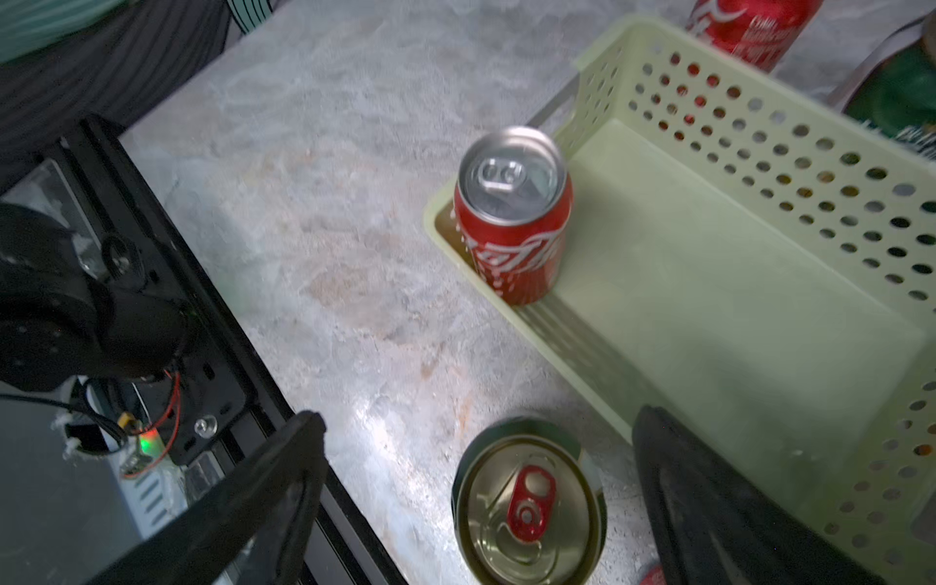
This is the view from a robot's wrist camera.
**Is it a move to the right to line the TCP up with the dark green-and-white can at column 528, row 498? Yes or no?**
Yes

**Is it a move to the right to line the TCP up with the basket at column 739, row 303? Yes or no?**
Yes

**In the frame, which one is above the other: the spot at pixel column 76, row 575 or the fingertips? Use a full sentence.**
The fingertips appear above the spot at pixel column 76, row 575 in the frame.

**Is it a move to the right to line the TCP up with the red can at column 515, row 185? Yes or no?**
Yes

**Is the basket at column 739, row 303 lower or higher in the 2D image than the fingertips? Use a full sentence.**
The basket at column 739, row 303 is higher in the 2D image.

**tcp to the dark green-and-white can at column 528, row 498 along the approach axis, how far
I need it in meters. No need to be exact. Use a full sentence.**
The forward offset of the dark green-and-white can at column 528, row 498 from the gripper's fingertips along the gripper's pointing direction is 0.04 meters.

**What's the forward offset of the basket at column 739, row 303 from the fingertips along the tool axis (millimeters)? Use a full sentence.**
Ignoring sideways offset, the basket at column 739, row 303 is ahead of the fingertips along the gripper's axis by 157 millimeters.

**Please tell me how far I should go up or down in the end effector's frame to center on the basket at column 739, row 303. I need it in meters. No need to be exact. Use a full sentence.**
In the gripper's own frame, the vertical correction needed to align with the basket at column 739, row 303 is 0.03 meters down.

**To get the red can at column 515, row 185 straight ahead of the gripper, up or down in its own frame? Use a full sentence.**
In the gripper's own frame, the vertical direction toward the red can at column 515, row 185 is up.

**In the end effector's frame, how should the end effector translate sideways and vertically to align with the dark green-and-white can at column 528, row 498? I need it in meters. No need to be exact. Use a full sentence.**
Aligning the claw with the dark green-and-white can at column 528, row 498 in the gripper's own frame takes 0.02 meters to the right and 0.07 meters down.

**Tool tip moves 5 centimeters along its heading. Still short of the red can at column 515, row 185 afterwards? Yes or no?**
Yes

